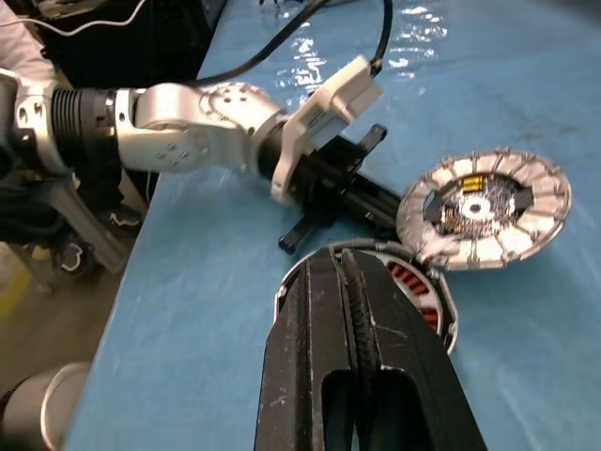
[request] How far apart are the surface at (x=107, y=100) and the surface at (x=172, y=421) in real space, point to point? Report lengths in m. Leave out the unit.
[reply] 0.218
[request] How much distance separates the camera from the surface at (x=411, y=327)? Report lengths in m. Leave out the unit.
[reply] 0.067
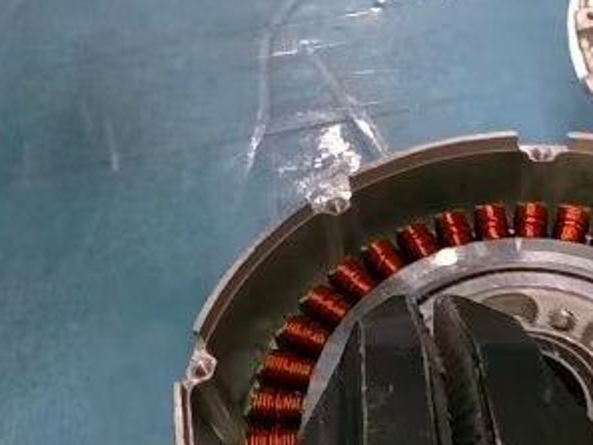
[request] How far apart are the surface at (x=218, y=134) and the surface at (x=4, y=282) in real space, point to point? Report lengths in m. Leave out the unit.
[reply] 0.061
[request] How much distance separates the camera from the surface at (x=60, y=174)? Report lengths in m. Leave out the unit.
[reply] 0.200
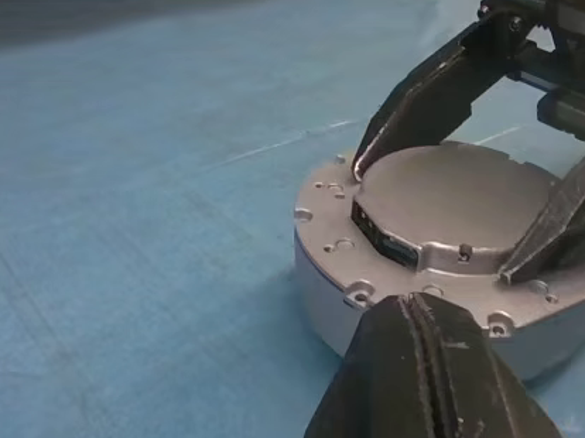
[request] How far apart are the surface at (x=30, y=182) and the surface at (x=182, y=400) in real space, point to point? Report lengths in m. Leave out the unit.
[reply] 0.164
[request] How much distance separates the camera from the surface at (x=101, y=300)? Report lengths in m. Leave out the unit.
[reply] 0.199
